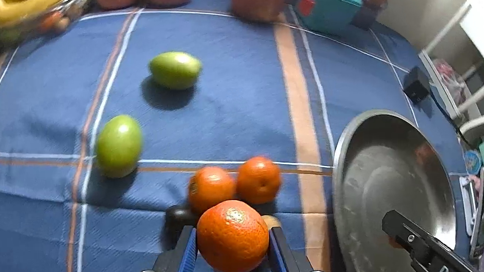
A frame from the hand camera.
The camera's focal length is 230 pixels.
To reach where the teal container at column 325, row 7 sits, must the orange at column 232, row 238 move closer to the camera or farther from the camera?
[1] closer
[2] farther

2

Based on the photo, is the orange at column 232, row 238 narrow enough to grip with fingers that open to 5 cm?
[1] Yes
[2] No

1

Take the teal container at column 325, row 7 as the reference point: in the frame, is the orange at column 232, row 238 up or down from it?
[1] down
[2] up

1

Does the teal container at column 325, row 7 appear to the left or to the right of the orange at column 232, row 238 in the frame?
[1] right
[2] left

1

